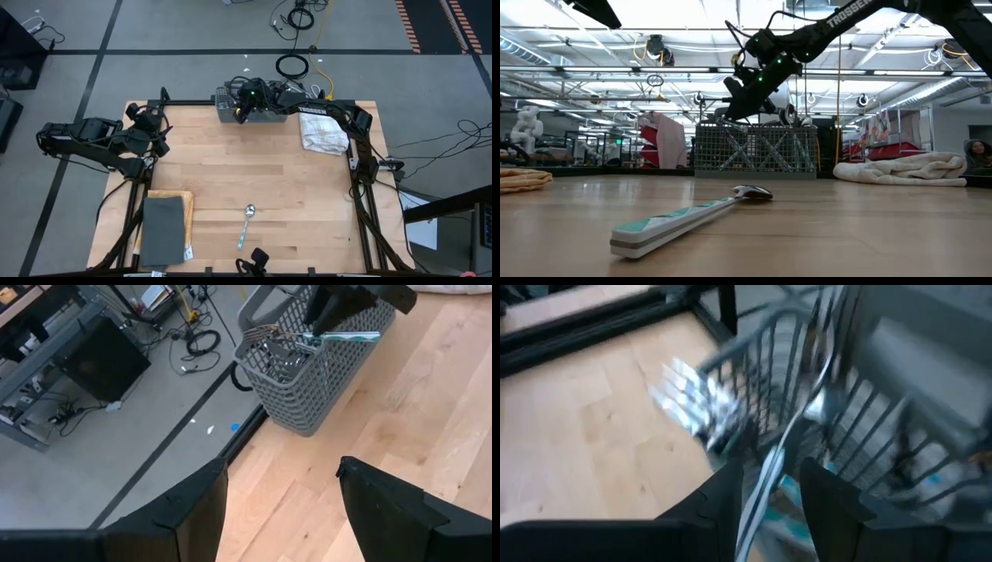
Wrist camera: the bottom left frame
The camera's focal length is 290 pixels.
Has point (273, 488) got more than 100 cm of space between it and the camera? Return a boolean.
False
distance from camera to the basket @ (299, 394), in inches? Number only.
15.4
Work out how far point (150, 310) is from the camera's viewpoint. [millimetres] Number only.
2679
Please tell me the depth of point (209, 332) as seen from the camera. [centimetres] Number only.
231.9
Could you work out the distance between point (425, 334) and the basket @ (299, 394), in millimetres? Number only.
280
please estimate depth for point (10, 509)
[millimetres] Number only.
2089
